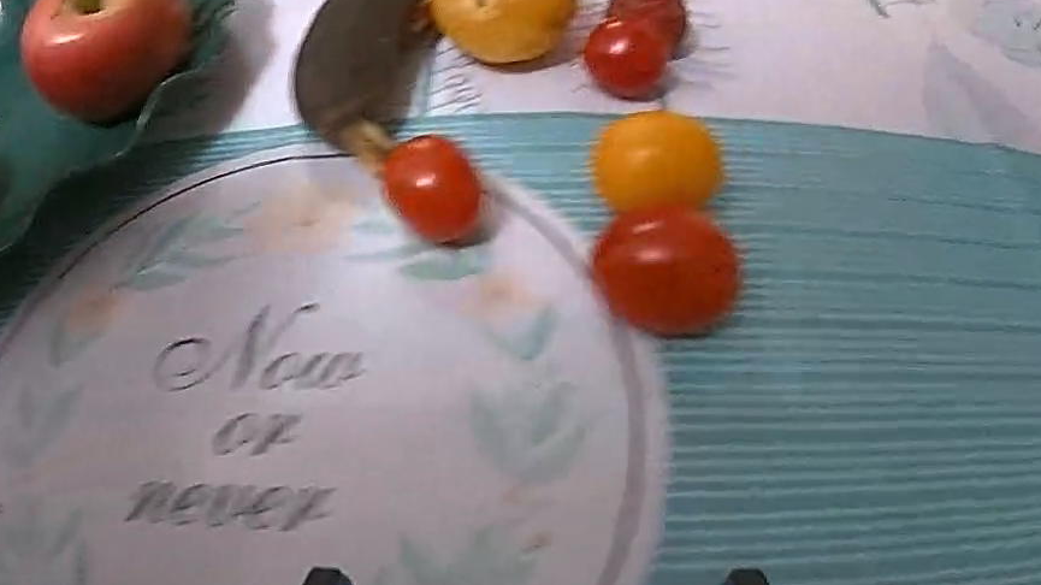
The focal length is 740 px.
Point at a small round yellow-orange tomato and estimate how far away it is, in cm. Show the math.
Pixel: (655, 159)
Opposite edges: (590, 167), (721, 157)
Size in pixels = sqrt((721 - 590)^2 + (167 - 157)^2) = 131 px
Physical size: about 3.5 cm
Depth = focal length * physical size / size in pixels = 740 * 3.5 / 131 = 19.8 cm
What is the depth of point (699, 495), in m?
0.161
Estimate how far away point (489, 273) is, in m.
0.195
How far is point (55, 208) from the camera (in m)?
0.219
